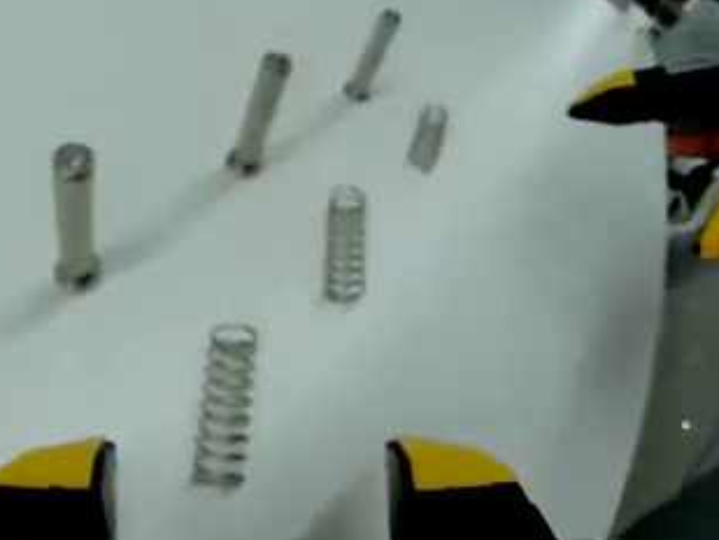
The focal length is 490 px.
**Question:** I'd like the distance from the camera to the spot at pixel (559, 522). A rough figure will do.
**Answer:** 0.18 meters.

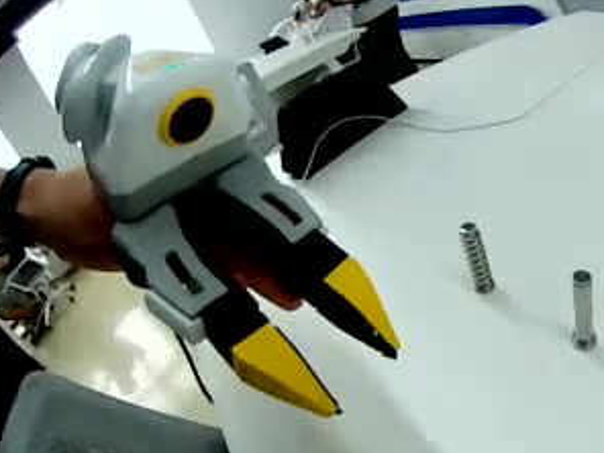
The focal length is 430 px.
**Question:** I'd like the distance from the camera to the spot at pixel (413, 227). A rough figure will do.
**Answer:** 0.41 meters.

